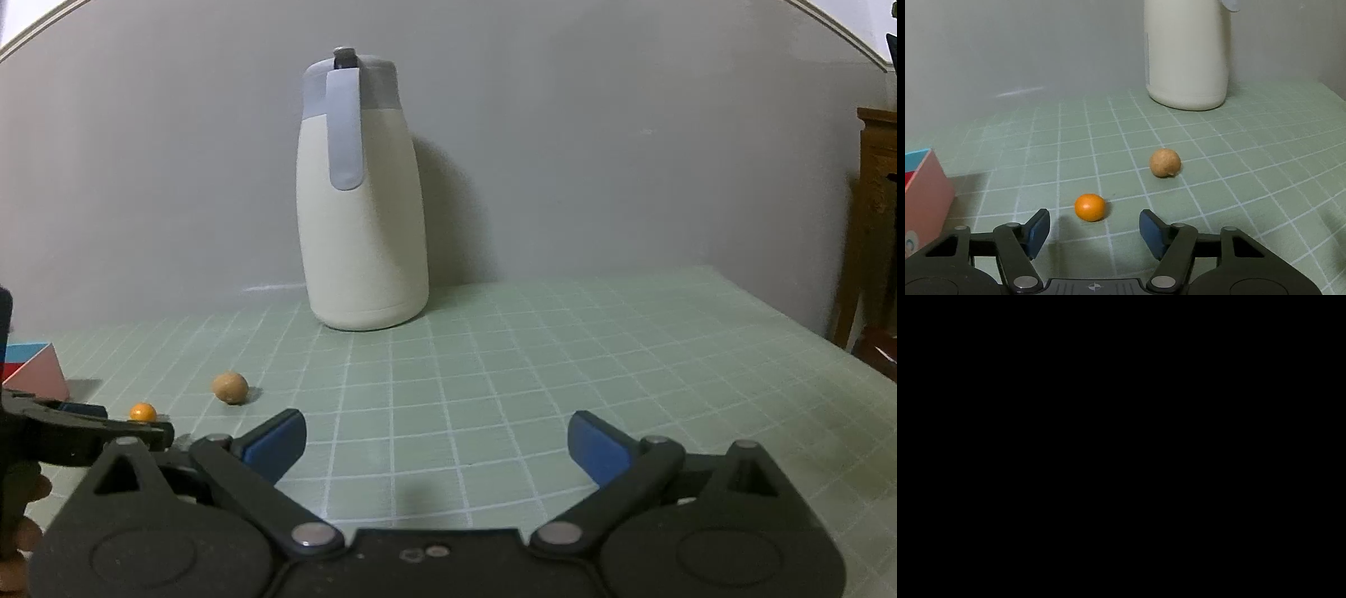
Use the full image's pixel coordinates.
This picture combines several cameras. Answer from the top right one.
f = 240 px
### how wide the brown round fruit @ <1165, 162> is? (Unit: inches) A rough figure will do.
about 1 inch

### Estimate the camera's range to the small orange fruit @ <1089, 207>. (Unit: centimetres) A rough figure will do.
about 17 centimetres

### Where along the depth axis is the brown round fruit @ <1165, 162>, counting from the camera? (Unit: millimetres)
about 195 millimetres

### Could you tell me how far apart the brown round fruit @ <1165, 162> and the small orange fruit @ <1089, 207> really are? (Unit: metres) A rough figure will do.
about 0.08 metres

